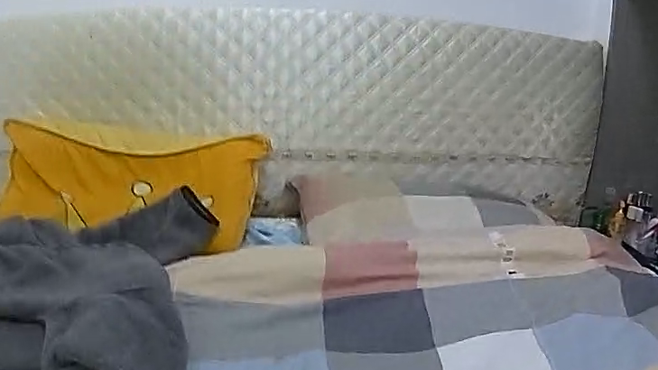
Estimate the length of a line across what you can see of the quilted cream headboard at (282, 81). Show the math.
Actual size ≈ 44.6 cm
Endpoints: (280, 191), (284, 10)
Size in pixels = √((284 - 280)² + (191 - 10)²) = 181 px
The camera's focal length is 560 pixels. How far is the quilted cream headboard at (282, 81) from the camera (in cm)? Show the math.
Depth = focal length × actual size / size in pixels = 560 × 44.6 / 181 = 138.0 cm
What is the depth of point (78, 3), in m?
1.269
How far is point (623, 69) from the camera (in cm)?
133.5
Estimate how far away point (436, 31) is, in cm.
127.4
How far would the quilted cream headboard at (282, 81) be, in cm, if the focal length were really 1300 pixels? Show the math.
Depth = focal length × actual size / size in pixels = 1300 × 44.6 / 181 = 320.3 cm
